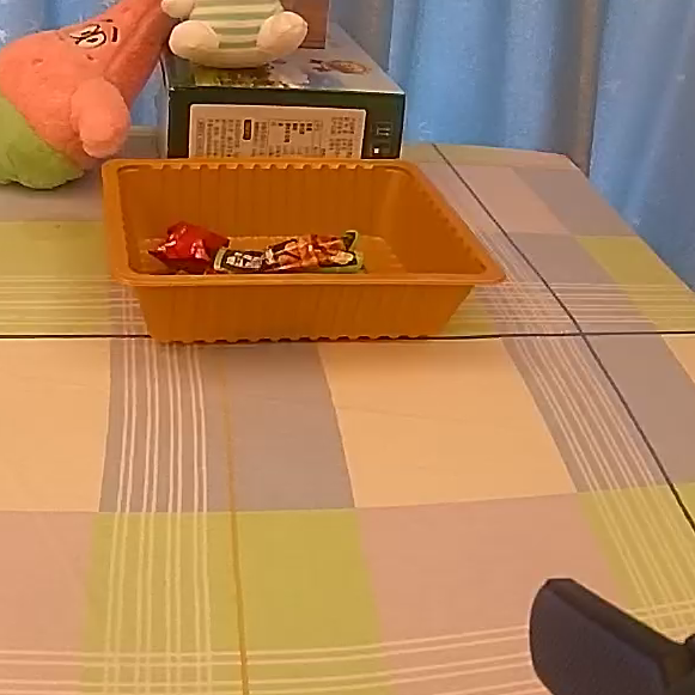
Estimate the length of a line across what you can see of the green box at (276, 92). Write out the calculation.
Actual size ≈ 20.1 cm
Edge pixels: (165, 92), (402, 92)
Size in pixels = 402 − 165 = 237 px
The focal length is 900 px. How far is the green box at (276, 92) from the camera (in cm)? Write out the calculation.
Distance from the camera = focal length × actual size / size in pixels = 900 × 20.1 / 237 = 76.3 cm
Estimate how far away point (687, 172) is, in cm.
103.4
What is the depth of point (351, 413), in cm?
57.9
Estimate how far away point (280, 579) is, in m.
0.46
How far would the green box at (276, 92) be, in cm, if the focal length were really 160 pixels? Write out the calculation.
Distance from the camera = focal length × actual size / size in pixels = 160 × 20.1 / 237 = 13.6 cm
